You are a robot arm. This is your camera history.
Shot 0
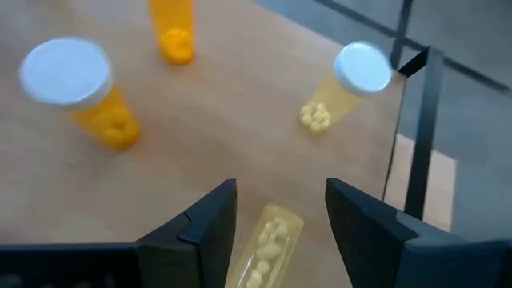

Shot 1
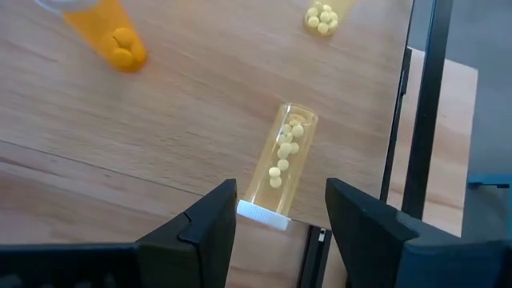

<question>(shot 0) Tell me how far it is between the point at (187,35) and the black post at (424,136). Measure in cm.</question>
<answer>I get 15.0cm.</answer>
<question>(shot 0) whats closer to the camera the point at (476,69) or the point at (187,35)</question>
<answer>The point at (187,35) is closer to the camera.</answer>
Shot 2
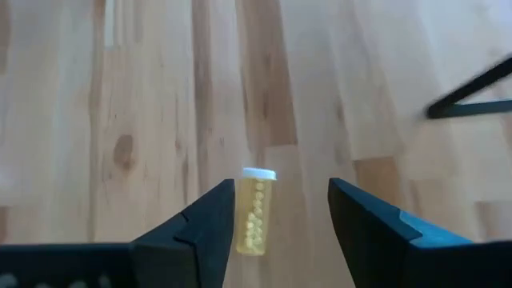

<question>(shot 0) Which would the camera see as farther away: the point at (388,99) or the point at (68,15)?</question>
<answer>The point at (388,99) is farther.</answer>
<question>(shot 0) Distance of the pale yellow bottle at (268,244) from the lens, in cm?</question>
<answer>Maybe 14.5cm.</answer>
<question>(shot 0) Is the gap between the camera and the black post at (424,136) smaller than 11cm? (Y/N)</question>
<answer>N</answer>
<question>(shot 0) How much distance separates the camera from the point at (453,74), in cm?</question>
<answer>About 161.0cm from the camera.</answer>
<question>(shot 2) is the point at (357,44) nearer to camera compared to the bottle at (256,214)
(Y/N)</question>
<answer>N</answer>
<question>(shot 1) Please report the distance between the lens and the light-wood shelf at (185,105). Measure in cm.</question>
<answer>14.9cm.</answer>
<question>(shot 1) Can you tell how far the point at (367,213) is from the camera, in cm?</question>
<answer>The point at (367,213) sits about 7.4cm away.</answer>
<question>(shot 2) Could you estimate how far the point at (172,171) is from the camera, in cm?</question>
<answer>The point at (172,171) sits about 22.2cm away.</answer>
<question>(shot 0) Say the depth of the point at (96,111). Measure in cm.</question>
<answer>About 10.2cm from the camera.</answer>
